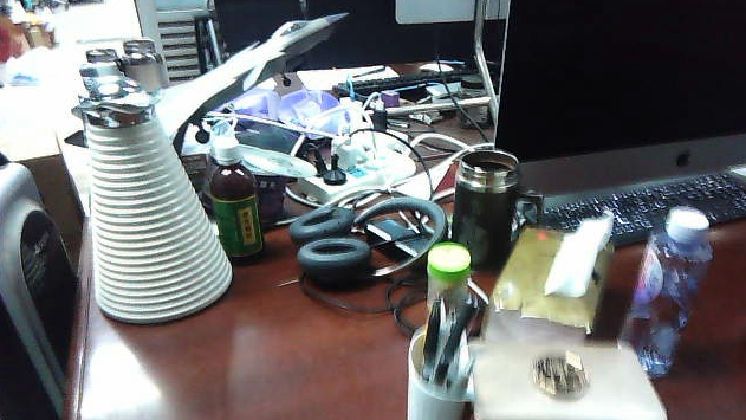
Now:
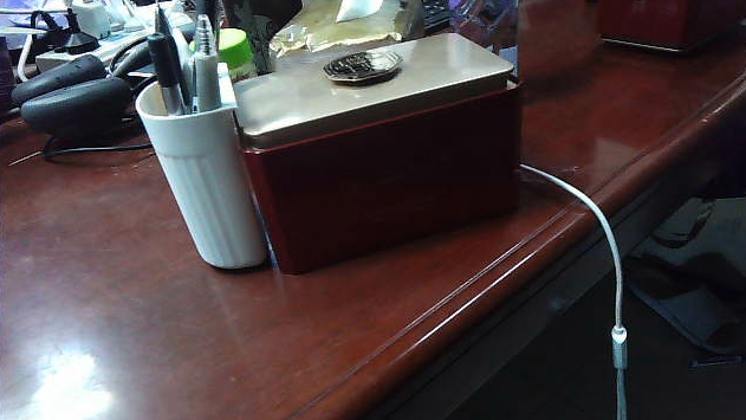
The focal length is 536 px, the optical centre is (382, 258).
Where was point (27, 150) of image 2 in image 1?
[289, 274]
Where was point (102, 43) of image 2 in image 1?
[348, 177]
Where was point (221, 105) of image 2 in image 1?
[464, 391]
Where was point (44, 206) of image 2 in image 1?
[303, 343]
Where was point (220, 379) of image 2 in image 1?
out of view
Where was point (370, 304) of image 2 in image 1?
out of view
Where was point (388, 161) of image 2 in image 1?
out of view
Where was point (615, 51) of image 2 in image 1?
out of view
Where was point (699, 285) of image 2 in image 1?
out of view
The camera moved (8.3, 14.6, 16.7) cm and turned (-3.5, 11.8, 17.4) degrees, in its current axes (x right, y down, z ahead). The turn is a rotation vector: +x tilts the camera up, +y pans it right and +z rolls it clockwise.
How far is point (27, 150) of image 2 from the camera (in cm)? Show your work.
In image 1: (289, 274)
Lens distortion: small
With the camera's turn undone = (289, 274) rotated by (3.5, -11.8, -17.4) degrees = (176, 288)
Shift in x = 176 − 27 = 149 px
Pixels from centre = 176 − 382 = -206 px
Depth = (focal length × move right − pixels from centre × move ahead) ÷ shift = (536 × 8.3 − (-206) × 16.7) ÷ 149 = (4448.8 − (-3440.2)) ÷ 149 = 7889 ÷ 149 = 52.9 cm
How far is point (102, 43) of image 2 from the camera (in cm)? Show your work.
In image 1: (348, 177)
Lens distortion: small
With the camera's turn undone = (348, 177) rotated by (3.5, -11.8, -17.4) degrees = (205, 172)
Shift in y = 172 − 43 = 129 px
Pixels from centre = 172 − 258 = -86 px
Depth = (focal length × move down − pixels from centre × move ahead) ÷ shift = (536 × 14.6 − (-86) × 16.7) ÷ 129 = (7825.6 − (-1436.2)) ÷ 129 = 9261.8 ÷ 129 = 71.8 cm
